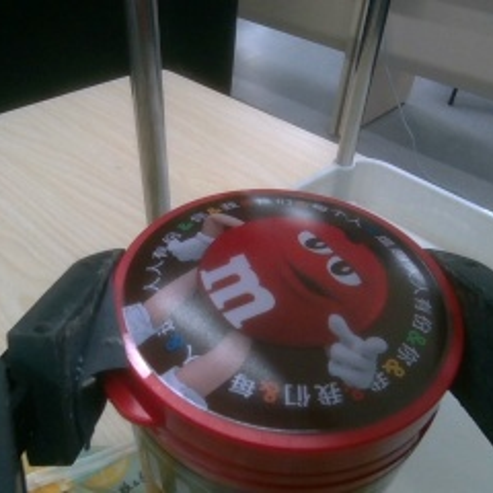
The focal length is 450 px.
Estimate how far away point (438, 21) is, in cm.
143.9
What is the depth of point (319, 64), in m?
2.349
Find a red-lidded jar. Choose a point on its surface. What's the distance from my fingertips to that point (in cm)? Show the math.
Where the fingertips would meet: pixel (266, 272), depth ≈ 11.2 cm
Red-lidded jar: pixel (290, 315), depth ≈ 7.7 cm
Forward = object depth - fingertip depth = 7.7 - 11.2 = -3.5 cm
Right of the fingertips ≈ 0.1 cm
Down from the fingertips ≈ 0.5 cm
Total distance = sqrt(forward^2 + right^2 + down^2) = sqrt((-3.5)^2 + 0.1^2 + 0.5^2) = 3.5 cm
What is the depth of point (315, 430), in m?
0.063
